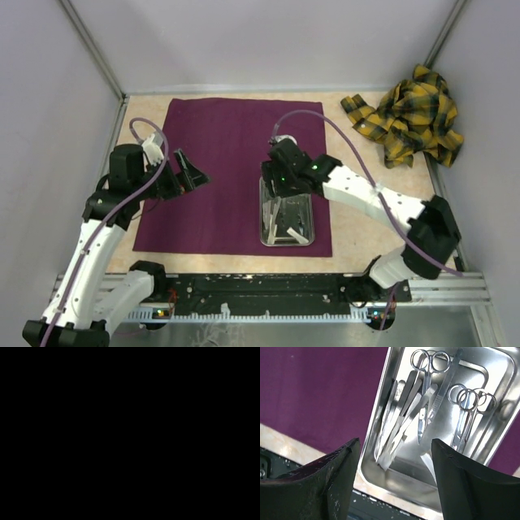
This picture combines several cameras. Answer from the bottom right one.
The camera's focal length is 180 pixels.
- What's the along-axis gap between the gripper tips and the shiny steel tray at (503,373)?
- Approx. 4.1 in
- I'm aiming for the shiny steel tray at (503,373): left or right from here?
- Right
